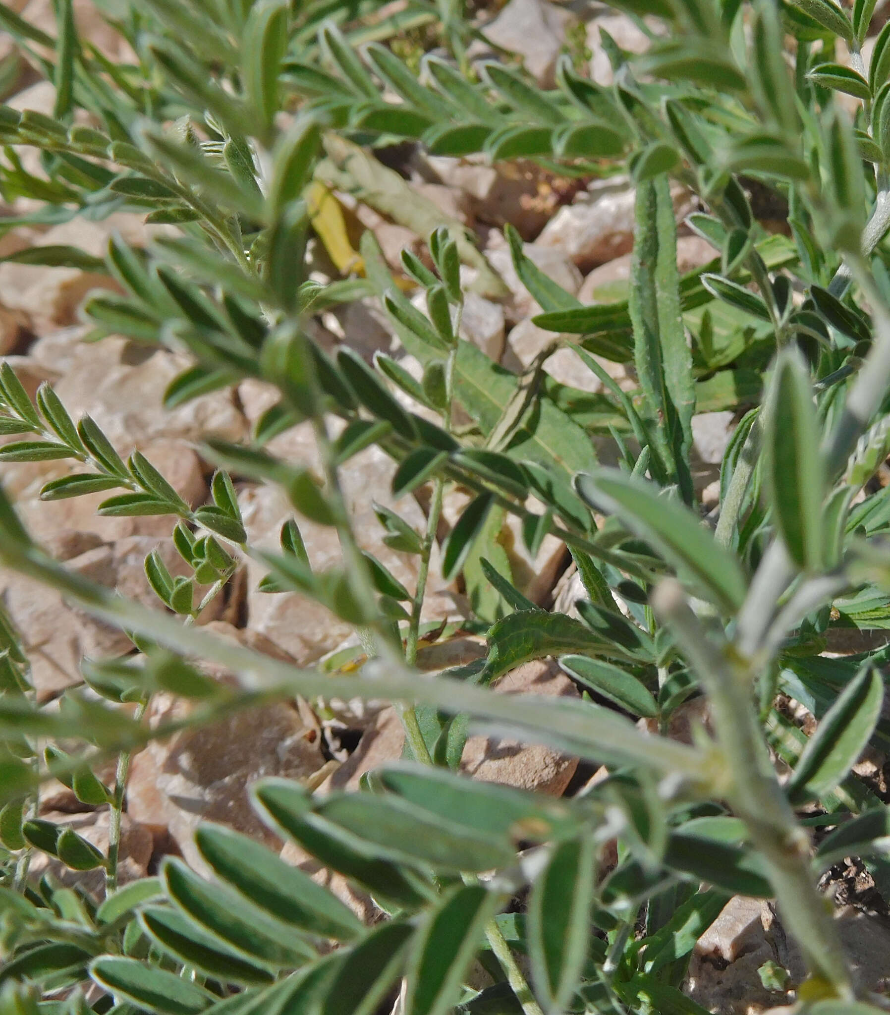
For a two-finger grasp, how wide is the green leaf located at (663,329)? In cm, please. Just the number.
0.8

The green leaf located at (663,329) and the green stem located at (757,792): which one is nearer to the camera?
green stem

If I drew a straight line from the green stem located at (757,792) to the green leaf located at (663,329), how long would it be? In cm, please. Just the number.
12.7

